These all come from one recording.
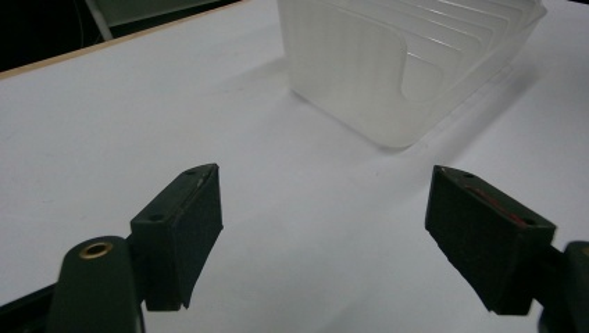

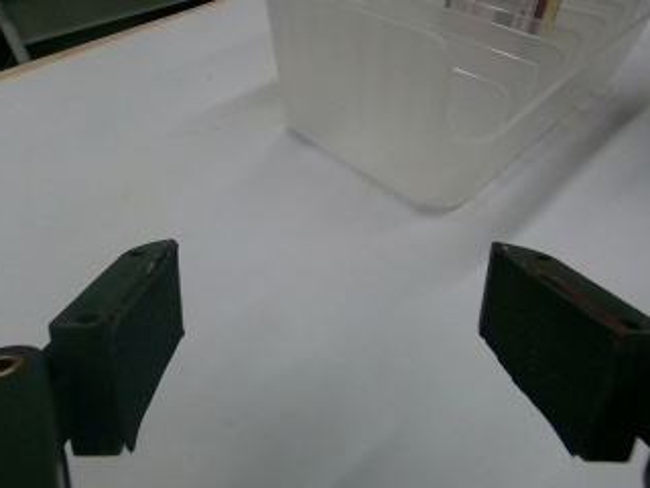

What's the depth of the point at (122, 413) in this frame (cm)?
6.8 cm
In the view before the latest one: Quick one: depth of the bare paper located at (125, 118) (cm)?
26.3 cm
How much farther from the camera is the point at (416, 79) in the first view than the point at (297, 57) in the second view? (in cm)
5.7 cm
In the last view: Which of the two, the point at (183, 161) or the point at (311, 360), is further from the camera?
the point at (183, 161)
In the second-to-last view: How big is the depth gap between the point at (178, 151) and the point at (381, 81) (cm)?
4.7 cm
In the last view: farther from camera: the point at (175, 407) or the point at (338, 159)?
the point at (338, 159)
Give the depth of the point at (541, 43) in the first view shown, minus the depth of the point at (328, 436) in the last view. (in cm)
18.3 cm
